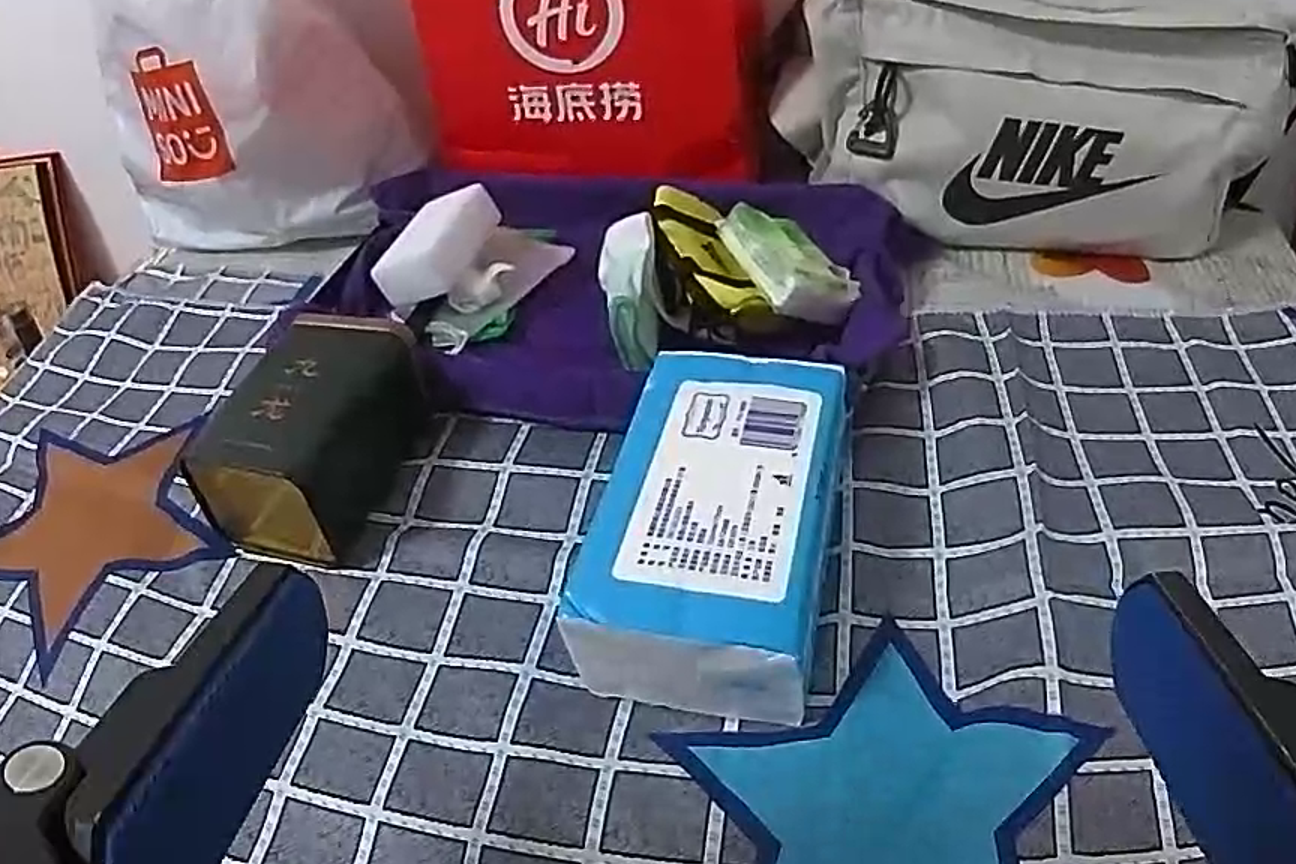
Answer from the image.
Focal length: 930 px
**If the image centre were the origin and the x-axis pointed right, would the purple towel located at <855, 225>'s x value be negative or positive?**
positive

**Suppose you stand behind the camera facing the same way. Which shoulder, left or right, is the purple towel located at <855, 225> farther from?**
left

